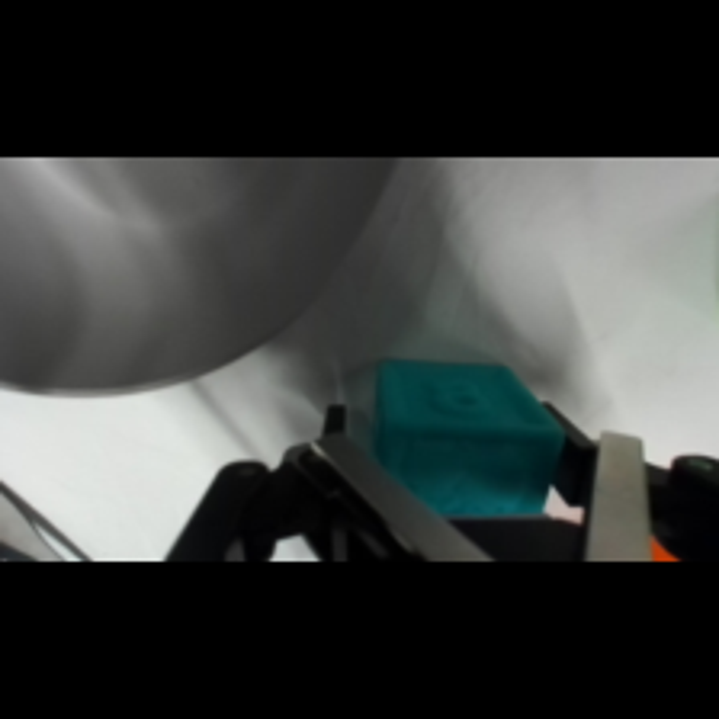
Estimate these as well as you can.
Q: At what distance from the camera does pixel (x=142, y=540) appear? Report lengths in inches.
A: 8.0 in
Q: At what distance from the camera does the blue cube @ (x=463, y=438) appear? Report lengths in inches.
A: 4.6 in
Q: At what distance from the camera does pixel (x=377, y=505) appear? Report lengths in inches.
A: 3.3 in
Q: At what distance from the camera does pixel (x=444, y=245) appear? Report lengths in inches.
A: 5.9 in
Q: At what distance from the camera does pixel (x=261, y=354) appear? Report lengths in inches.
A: 6.5 in
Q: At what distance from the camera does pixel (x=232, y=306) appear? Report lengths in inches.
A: 4.6 in
